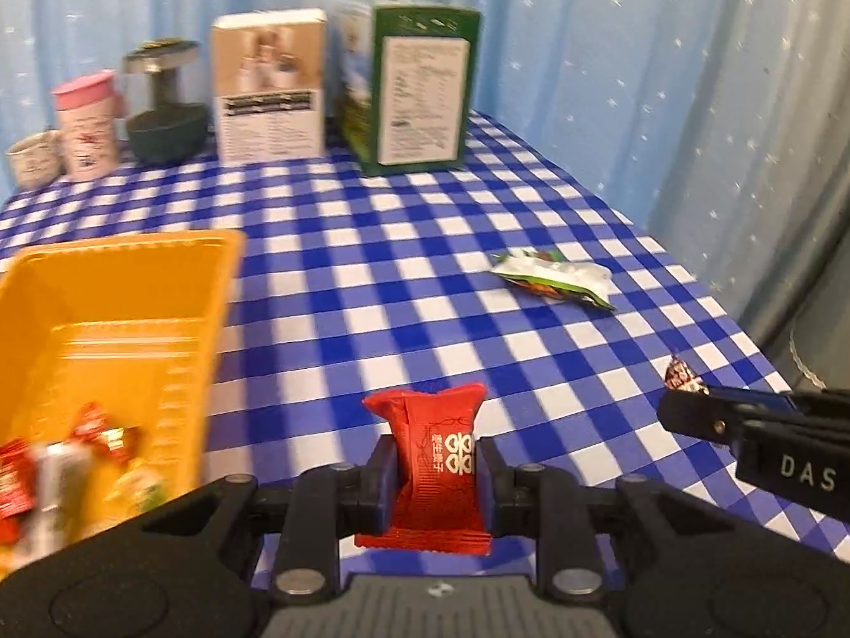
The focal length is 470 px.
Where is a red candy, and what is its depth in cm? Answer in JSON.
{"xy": [433, 469], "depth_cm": 14.3}
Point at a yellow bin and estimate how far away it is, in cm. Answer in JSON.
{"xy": [135, 284], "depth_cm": 31.2}
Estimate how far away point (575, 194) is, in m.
0.557
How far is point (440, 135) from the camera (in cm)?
53.1
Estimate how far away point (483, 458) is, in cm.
12.2
